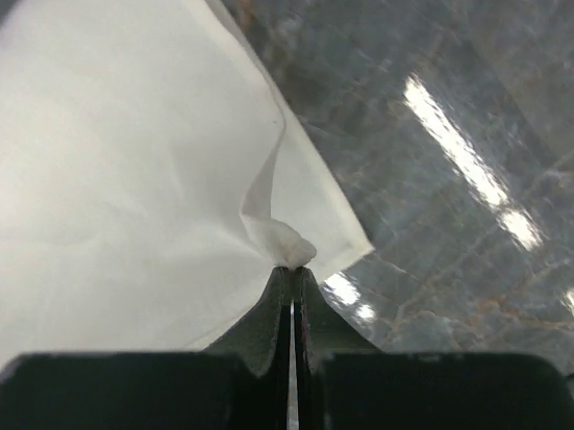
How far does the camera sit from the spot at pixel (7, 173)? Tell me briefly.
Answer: Looking through the camera, the spot at pixel (7, 173) is about 27 centimeters away.
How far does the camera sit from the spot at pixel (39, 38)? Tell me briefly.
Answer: Looking through the camera, the spot at pixel (39, 38) is about 24 centimeters away.
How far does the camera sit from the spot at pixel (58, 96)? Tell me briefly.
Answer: Looking through the camera, the spot at pixel (58, 96) is about 25 centimeters away.
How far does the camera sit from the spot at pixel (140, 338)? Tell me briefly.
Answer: Looking through the camera, the spot at pixel (140, 338) is about 32 centimeters away.
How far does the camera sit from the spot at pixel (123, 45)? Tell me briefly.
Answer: Looking through the camera, the spot at pixel (123, 45) is about 23 centimeters away.
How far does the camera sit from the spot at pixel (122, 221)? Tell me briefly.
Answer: Looking through the camera, the spot at pixel (122, 221) is about 28 centimeters away.
